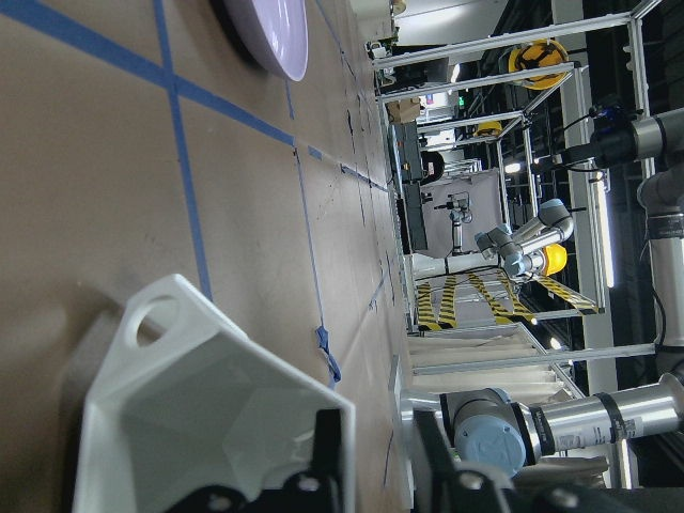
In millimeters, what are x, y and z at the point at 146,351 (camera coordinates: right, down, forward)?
(-60, 29, 149)

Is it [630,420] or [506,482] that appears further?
[630,420]

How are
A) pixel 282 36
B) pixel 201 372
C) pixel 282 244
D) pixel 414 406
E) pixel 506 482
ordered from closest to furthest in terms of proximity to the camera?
pixel 506 482, pixel 201 372, pixel 282 244, pixel 282 36, pixel 414 406

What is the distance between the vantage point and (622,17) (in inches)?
67.77

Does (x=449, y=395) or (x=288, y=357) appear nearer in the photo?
(x=288, y=357)

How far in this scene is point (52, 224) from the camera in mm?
145

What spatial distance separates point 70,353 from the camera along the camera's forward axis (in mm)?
145

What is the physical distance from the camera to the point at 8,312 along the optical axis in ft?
0.412

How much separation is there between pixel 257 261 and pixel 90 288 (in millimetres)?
161

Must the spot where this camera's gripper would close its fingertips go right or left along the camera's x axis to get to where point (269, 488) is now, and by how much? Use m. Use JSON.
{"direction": "left", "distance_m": 0.029}

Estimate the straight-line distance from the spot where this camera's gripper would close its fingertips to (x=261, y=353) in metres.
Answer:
0.048

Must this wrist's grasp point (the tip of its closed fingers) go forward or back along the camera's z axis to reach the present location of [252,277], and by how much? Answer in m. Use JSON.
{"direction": "forward", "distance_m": 0.146}

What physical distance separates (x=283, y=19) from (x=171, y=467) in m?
0.383

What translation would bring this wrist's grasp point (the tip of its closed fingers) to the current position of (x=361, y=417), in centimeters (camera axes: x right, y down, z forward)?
(0.8, 14.8, 47.2)

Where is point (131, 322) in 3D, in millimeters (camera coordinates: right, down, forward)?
(-70, 22, 160)

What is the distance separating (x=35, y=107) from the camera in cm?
14.4

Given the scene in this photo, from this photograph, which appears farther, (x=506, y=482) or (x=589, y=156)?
(x=589, y=156)

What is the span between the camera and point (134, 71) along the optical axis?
0.657ft

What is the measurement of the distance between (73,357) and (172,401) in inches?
1.25

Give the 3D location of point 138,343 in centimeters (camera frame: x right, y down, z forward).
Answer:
(-7.0, 3.0, 16.7)

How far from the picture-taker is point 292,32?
16.82 inches

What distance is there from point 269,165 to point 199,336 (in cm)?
24.6

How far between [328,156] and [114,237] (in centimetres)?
48.4

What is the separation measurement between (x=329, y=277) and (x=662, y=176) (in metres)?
0.766

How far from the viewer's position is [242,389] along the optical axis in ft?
0.513

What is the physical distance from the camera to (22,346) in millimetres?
129

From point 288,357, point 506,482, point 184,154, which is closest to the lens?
point 506,482
